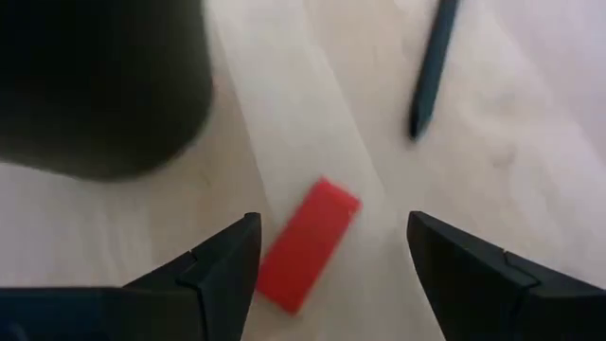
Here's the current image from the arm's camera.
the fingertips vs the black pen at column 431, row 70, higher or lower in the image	Lower
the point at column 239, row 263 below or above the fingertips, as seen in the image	Below
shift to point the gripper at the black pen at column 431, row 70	Right: 5 cm, up: 5 cm
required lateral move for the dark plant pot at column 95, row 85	Left
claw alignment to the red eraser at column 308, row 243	Left: 1 cm, down: 1 cm
